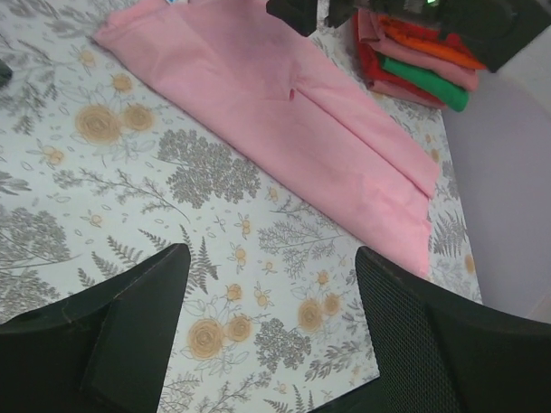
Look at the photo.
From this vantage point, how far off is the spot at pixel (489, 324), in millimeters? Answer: 68 mm
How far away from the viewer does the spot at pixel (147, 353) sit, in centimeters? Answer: 10.4 cm
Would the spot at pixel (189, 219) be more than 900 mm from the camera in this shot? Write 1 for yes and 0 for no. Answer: 0
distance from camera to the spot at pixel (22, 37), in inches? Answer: 12.4 in
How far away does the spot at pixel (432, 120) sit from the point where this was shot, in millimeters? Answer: 770 mm
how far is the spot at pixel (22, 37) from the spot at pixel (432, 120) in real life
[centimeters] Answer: 72.8 cm
